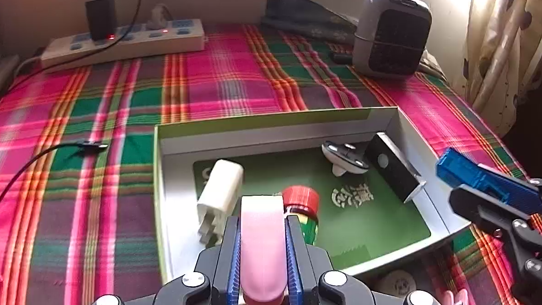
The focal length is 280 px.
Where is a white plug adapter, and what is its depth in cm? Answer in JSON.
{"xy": [220, 193], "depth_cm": 17.9}
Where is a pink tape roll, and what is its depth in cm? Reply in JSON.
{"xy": [261, 248], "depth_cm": 10.3}
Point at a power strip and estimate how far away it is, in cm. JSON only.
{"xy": [123, 42], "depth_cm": 34.7}
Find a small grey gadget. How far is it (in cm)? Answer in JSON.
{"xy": [345, 157], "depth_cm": 23.1}
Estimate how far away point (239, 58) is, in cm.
38.6
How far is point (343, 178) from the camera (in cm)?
24.5
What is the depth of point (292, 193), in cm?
19.3
